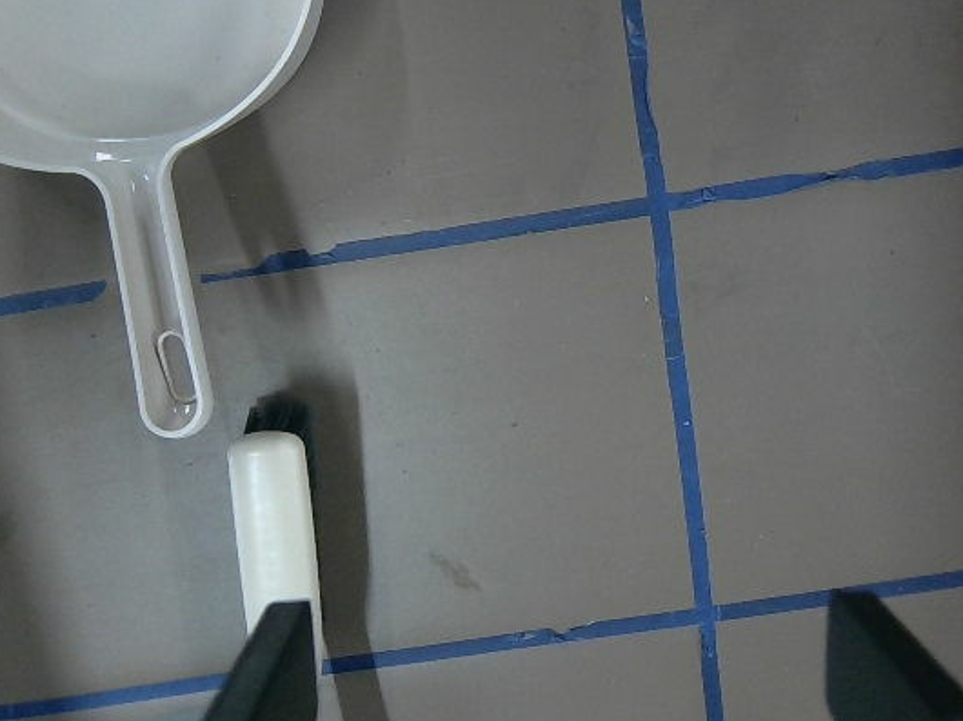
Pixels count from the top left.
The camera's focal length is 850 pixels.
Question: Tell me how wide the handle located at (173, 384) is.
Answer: 1.2 inches

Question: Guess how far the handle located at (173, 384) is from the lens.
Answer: 15.3 inches

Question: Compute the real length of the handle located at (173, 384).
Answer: 5.1 inches

